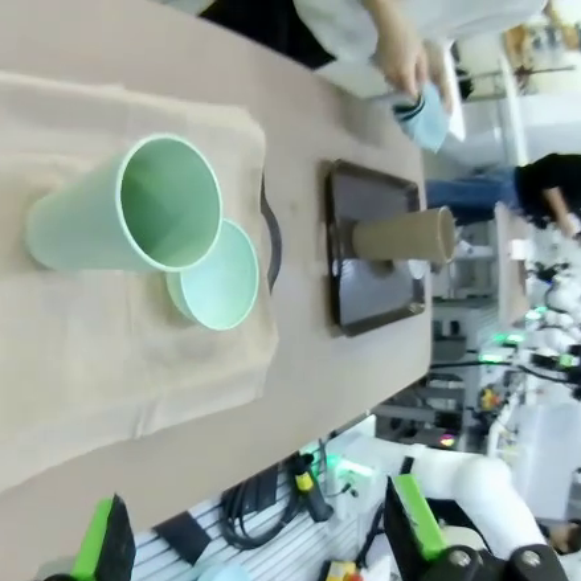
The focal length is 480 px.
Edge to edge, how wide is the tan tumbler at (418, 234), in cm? 7.5
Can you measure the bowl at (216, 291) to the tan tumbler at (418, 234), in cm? 37.4
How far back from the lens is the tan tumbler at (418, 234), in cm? 69.3
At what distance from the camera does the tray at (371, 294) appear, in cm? 85.2
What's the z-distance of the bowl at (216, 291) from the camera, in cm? 50.7
